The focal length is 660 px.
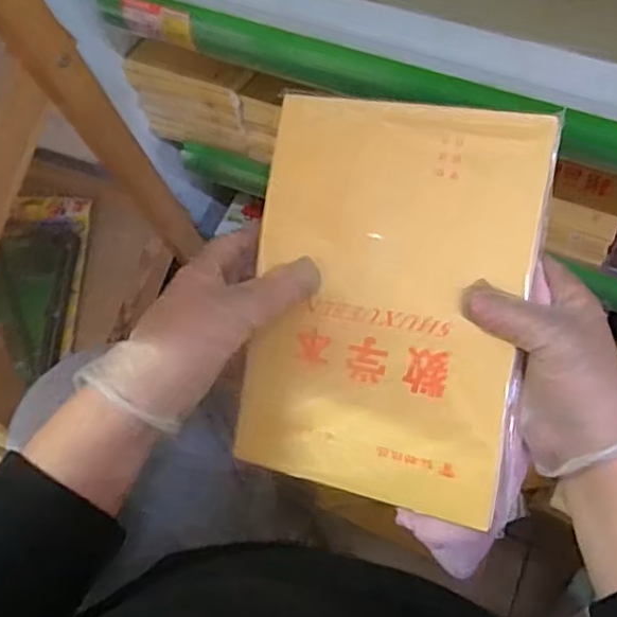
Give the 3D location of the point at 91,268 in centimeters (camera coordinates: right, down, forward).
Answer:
(-27.1, -5.3, 90.5)

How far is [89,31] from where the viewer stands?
68.5 cm

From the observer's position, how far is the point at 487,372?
380 millimetres

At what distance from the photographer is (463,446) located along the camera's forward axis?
38.6 cm

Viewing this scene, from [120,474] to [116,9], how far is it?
426 mm

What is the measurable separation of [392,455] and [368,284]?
108 millimetres

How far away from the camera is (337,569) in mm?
336

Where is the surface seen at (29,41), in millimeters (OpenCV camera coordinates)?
(-214, -212, 552)

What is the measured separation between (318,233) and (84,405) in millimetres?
175

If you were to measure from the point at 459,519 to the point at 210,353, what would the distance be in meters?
0.180

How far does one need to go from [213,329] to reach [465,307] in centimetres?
15.3

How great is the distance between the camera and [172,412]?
1.326 ft

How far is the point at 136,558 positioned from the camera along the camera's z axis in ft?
1.648

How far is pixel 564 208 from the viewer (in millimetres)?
629

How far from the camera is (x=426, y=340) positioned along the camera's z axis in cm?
39.4

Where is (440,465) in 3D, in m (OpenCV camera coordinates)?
(0.084, 0.095, 0.391)

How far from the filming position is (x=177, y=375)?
39.9 centimetres

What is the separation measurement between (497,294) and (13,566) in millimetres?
302
